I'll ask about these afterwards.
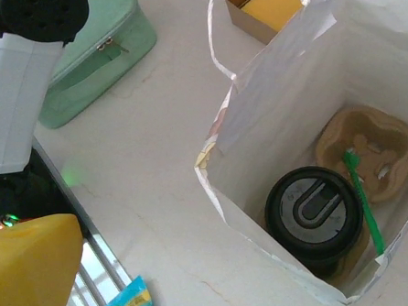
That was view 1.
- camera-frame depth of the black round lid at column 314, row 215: 319 mm.
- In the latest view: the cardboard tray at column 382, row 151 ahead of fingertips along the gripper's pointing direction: 311 mm.
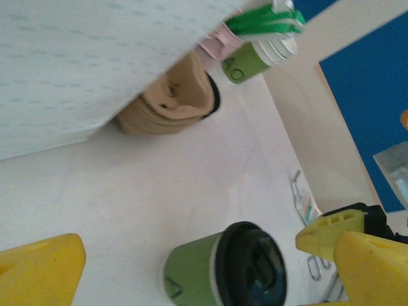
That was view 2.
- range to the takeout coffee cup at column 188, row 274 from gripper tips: 161 mm.
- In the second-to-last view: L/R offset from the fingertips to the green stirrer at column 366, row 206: Right by 112 mm.
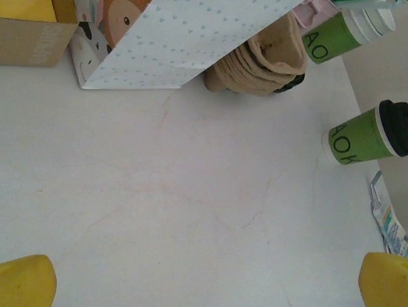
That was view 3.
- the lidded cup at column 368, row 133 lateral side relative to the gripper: Right.
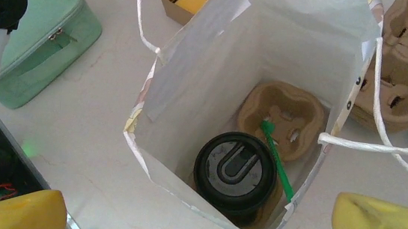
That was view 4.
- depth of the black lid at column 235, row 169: 307 mm.
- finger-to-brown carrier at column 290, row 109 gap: 369 mm.
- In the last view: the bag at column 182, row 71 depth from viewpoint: 253 mm.
